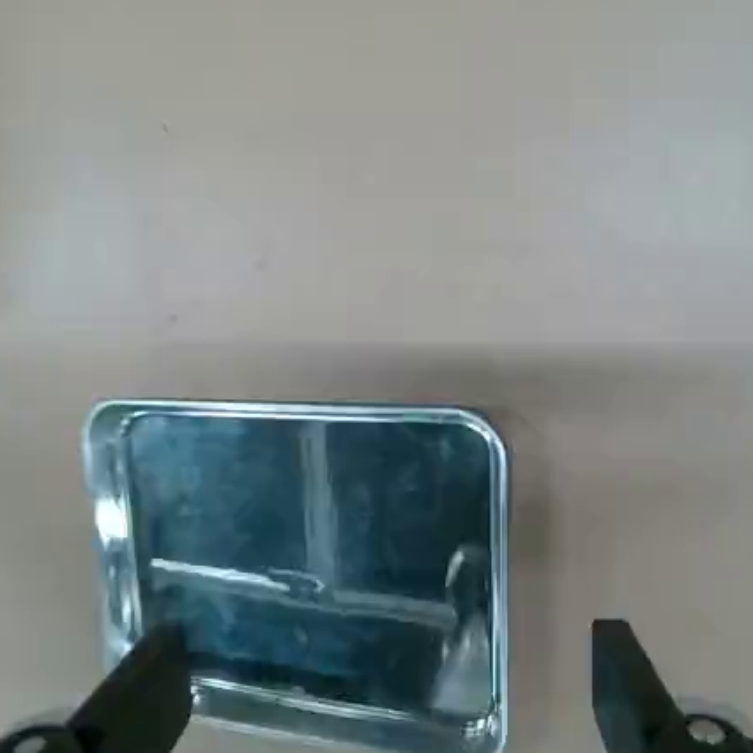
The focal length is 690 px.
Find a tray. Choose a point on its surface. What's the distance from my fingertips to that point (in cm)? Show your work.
Where the fingertips would meet: pixel (396, 624), depth ≈ 15.6 cm
Tray: pixel (299, 557), depth ≈ 41.3 cm
Forward = object depth - fingertip depth = 41.3 - 15.6 = 25.7 cm
Right of the fingertips ≈ -7.2 cm
Down from the fingertips ≈ 5.0 cm
Distance = sqrt(forward^2 + right^2 + down^2) = sqrt(25.7^2 + (-7.2)^2 + 5.0^2) = 27.2 cm
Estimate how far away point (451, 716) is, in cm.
40.1
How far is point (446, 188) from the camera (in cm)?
36.3
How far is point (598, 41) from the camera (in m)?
0.332
